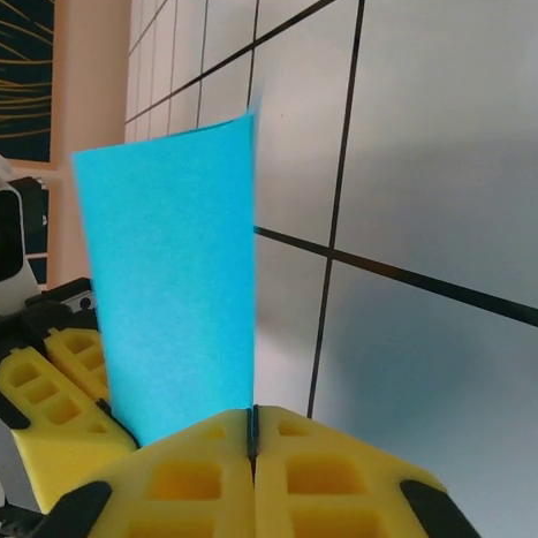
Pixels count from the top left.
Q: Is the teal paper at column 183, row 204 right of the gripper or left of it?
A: Left for the teal paper at column 183, row 204.
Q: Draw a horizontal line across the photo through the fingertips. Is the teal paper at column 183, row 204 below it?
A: No.
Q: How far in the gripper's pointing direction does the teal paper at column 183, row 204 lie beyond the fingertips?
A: Looks like 2.2 centimeters.
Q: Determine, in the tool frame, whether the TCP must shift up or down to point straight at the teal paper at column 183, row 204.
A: Move the gripper up.
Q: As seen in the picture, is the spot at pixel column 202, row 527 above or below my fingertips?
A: The spot at pixel column 202, row 527 appears below the fingertips in the picture.
